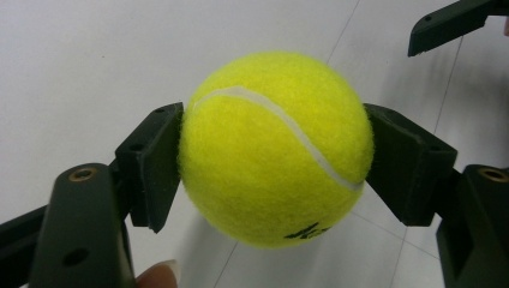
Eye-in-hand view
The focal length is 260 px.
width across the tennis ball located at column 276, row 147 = 2.7 in
